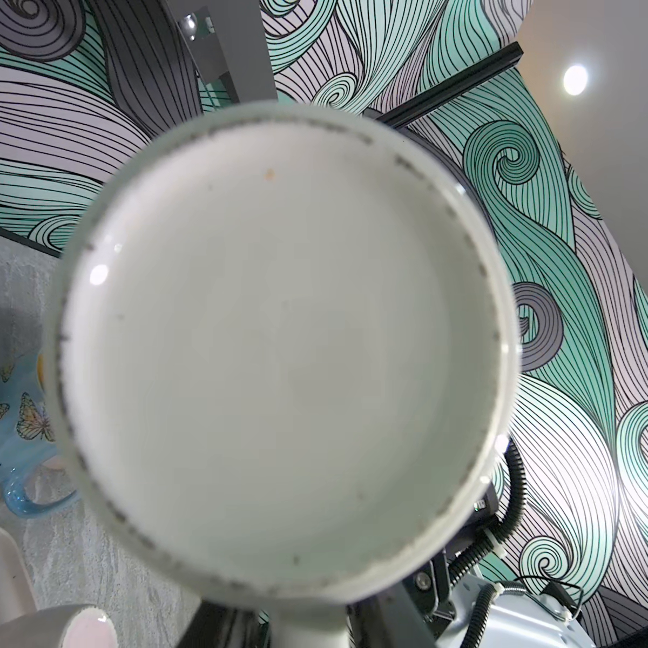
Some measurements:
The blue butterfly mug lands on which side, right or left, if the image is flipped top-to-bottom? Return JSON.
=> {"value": "left"}
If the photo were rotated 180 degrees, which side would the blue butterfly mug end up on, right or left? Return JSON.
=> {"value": "right"}
